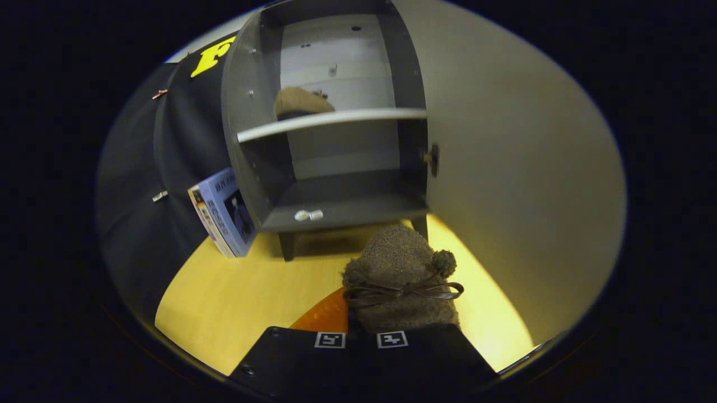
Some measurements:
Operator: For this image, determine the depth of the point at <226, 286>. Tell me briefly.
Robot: About 32.2 centimetres from the camera.
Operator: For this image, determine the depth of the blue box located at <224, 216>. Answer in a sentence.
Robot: The camera is 36.7 centimetres from the blue box located at <224, 216>.
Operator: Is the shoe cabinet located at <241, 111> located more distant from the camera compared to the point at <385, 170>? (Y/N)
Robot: N.
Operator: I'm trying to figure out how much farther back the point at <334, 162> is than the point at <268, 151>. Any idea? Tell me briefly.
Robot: By about 19.3 centimetres.
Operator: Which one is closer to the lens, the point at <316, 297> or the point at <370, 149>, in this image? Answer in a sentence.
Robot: It's the point at <316, 297>.
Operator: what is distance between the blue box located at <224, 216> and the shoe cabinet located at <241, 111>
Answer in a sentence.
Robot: The distance is about 29.0 centimetres.
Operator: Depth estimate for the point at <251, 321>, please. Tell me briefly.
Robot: Somewhere near 24.1 centimetres.
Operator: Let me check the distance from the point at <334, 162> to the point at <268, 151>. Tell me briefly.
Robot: Looks like 23.6 centimetres.
